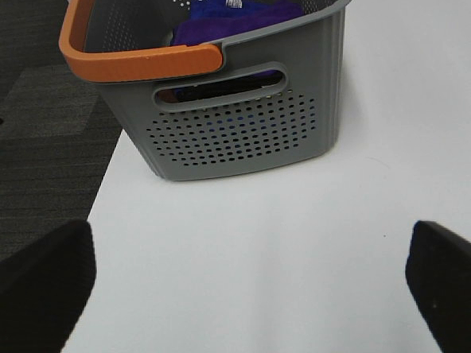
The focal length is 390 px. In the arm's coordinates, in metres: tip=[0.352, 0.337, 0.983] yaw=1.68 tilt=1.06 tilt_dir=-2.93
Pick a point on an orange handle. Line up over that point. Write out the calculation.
Orange handle: at (136, 60)
Spot straight below the gripper: below the image
Error right in the image ≈ -0.107 m
Error up in the image ≈ 0.204 m
Image right, in the arm's axes = (cos(yaw), sin(yaw)) = (cos(1.68), sin(1.68)) = (-0.109, 0.994)
Image up, in the arm's axes = (-sin(yaw), cos(yaw)) = (-0.994, -0.109)
Move = error right · image right + error up · image up = -0.107 · (-0.109, 0.994) + 0.204 · (-0.994, -0.109) = (-0.191, -0.129) m
Target = tip + move = (0.352, 0.337) + (-0.191, -0.129) = (0.161, 0.208) m
Distance to move = √((-0.191)² + (-0.129)²) = 0.230 m
Already lined up (within 0.02 m)? 0.230 ≥ 0.02, so no
